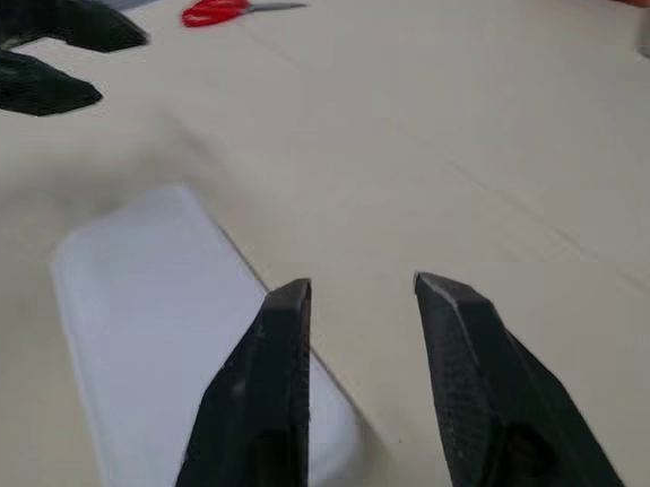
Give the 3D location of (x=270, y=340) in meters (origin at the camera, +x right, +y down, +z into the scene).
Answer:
(-0.009, 0.016, 0.072)

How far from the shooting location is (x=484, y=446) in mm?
62

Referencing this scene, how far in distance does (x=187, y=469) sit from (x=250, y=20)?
0.590 meters

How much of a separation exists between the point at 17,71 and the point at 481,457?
233 mm

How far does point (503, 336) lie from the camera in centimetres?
7.0

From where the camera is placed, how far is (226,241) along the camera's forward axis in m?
0.263

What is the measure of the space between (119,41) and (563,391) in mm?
275

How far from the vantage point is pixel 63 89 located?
20.7cm

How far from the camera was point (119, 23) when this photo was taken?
243mm

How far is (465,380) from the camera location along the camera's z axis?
0.069m

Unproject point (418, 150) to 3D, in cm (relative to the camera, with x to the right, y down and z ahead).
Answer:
(6.7, -6.6, 31.5)

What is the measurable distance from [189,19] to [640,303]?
0.573 meters

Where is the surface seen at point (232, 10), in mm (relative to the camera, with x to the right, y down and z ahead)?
(-120, -301, 569)

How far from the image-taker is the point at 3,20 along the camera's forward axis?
0.690 ft

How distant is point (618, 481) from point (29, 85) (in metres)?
0.245

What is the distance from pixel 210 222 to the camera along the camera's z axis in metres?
0.274

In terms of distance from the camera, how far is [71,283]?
260mm
